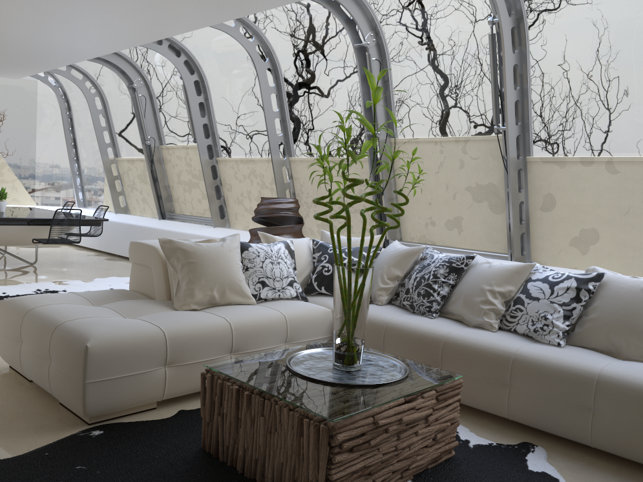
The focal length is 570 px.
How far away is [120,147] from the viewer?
1025 centimetres

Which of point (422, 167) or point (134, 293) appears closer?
point (134, 293)

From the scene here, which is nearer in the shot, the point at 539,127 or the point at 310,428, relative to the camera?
the point at 310,428

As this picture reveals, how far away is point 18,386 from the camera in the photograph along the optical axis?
352cm

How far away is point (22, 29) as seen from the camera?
249 inches

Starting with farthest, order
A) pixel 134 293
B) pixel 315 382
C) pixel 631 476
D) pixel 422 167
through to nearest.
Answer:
pixel 422 167
pixel 134 293
pixel 631 476
pixel 315 382

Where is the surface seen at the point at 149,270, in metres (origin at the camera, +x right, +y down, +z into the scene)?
(-1.28, 0.22, 4.26)

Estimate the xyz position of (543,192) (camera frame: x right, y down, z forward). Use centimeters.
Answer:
(195, -42, 501)

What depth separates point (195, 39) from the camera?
734 centimetres

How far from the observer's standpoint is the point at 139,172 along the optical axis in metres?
9.89

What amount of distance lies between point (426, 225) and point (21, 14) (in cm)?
462

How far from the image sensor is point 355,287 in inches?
110

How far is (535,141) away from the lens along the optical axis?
500 centimetres

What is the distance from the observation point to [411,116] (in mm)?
5807

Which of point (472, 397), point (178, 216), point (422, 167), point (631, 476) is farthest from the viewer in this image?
point (178, 216)

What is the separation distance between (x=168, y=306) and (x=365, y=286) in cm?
163

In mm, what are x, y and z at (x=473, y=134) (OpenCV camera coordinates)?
(1429, -1000, 5389)

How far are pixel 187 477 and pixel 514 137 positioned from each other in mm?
3787

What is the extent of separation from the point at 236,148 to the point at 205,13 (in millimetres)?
2749

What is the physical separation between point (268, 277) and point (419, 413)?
188 centimetres

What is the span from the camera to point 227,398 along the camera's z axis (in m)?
2.64

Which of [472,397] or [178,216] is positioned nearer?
[472,397]

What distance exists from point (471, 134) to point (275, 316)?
109 inches
